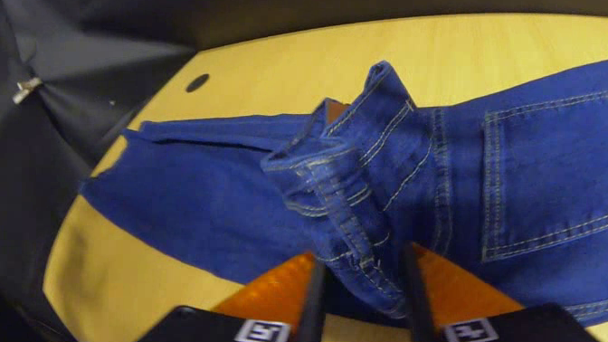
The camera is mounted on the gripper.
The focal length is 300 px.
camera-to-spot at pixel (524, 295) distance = 0.10 m.
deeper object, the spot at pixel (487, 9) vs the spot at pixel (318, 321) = The spot at pixel (487, 9).
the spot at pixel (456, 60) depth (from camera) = 0.26 m.
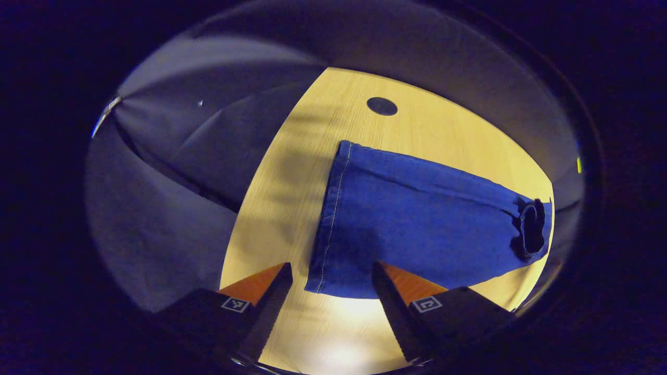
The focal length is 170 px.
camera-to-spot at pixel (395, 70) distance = 0.23 m.
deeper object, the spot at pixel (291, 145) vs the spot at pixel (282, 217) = The spot at pixel (291, 145).
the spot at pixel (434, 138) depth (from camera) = 0.23 m.
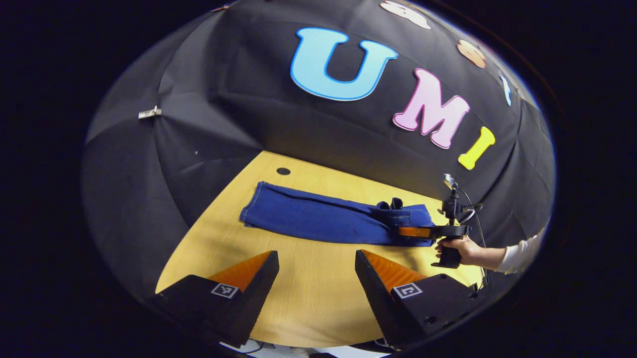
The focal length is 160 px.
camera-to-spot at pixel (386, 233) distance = 0.45 m.
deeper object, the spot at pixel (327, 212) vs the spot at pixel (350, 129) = The spot at pixel (350, 129).
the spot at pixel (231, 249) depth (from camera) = 0.28 m.
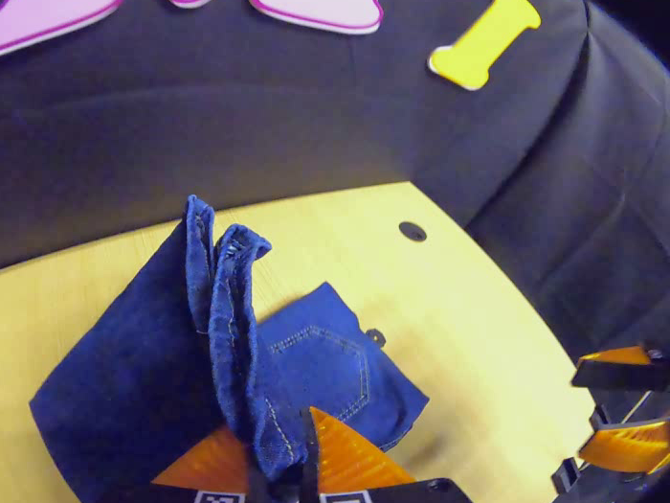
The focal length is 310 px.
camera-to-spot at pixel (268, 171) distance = 0.39 m.
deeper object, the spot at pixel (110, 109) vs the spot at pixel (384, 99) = The spot at pixel (384, 99).
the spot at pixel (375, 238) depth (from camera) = 0.50 m.
